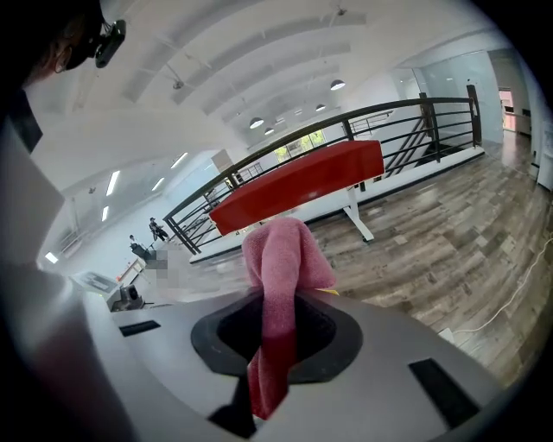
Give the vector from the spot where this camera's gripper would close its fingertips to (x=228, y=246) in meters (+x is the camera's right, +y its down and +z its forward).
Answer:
(-0.778, 0.328, 1.814)

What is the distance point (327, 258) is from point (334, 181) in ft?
2.142

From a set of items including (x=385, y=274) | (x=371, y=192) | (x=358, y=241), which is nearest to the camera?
(x=385, y=274)

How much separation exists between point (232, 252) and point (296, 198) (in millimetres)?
1484

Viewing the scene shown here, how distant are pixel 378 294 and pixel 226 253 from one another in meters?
1.934

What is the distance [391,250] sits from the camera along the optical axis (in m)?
0.791

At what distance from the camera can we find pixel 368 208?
1.294m

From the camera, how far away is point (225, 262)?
173.5cm

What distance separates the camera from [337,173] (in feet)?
2.228

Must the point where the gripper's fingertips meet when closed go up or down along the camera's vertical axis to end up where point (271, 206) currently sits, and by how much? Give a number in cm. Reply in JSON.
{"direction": "up", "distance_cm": 14.7}

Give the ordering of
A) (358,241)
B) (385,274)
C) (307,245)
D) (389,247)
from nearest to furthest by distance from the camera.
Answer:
(307,245)
(385,274)
(389,247)
(358,241)

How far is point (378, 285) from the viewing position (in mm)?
666

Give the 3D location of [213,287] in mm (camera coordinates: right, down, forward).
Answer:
(-802, 798, 1403)

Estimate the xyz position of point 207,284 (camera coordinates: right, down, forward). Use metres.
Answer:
(-0.938, 0.822, 1.492)

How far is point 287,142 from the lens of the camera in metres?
1.180

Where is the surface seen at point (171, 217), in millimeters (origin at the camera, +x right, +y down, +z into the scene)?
(-1811, -79, 1828)

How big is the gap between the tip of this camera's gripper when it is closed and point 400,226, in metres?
1.325

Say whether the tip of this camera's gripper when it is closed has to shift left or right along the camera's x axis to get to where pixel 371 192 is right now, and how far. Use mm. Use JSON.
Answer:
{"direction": "right", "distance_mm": 1094}

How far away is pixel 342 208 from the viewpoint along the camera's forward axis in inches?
55.78

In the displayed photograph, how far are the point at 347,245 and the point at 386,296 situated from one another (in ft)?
1.727

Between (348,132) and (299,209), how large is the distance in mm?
1128

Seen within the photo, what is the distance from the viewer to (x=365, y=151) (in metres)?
0.602

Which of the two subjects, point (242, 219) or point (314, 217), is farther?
point (314, 217)

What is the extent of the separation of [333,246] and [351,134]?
3.838ft

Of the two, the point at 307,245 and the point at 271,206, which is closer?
the point at 307,245

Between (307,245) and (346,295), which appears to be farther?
(346,295)

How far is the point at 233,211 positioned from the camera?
0.848m
